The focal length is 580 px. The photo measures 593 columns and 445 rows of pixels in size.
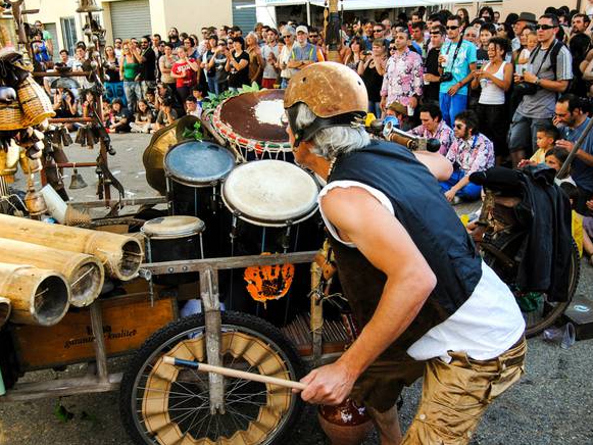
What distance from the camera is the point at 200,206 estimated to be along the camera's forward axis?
3.52m

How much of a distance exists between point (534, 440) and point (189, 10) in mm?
19244

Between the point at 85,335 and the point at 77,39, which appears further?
the point at 77,39

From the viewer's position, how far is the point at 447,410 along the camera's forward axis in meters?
2.14

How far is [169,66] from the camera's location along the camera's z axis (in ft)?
45.6

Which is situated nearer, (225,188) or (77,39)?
(225,188)

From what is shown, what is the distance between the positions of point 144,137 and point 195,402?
35.9 ft

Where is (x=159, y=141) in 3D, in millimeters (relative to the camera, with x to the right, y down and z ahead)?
(-1037, -615, 4402)

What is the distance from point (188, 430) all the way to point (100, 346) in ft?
2.01

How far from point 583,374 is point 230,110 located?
2.93 m

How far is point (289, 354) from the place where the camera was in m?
2.88

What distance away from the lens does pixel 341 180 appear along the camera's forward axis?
1956 mm

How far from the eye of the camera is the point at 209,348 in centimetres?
278

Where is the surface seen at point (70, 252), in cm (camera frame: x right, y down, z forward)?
(-99, 13, 253)

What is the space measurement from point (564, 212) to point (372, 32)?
25.9 ft

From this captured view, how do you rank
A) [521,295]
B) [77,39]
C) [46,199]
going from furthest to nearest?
[77,39] → [521,295] → [46,199]

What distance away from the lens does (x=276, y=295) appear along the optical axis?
3198 millimetres

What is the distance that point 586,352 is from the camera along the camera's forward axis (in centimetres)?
398

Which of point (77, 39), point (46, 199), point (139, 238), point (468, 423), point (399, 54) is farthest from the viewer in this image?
point (77, 39)

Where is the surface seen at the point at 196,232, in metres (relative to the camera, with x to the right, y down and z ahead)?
(-0.52, 0.05, 3.01)

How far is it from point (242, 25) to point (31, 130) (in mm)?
19378

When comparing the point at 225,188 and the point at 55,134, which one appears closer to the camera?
the point at 225,188

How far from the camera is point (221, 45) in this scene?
12809 mm
